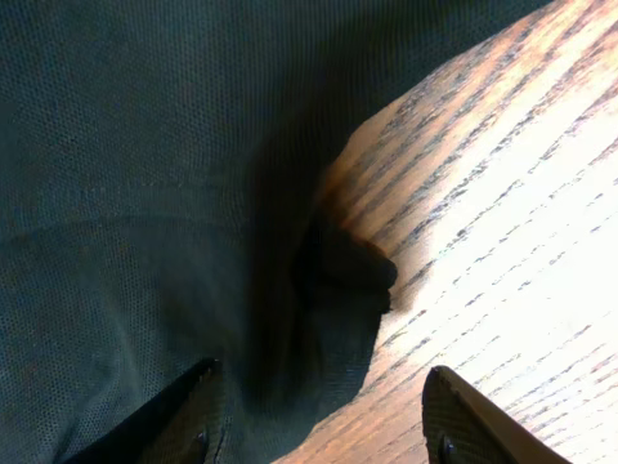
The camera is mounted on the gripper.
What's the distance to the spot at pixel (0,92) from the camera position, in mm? 92 mm
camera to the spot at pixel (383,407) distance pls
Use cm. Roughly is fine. 12 cm
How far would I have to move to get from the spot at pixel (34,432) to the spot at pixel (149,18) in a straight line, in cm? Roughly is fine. 11 cm
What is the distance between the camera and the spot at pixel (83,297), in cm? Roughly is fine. 11 cm
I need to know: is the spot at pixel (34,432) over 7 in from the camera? No
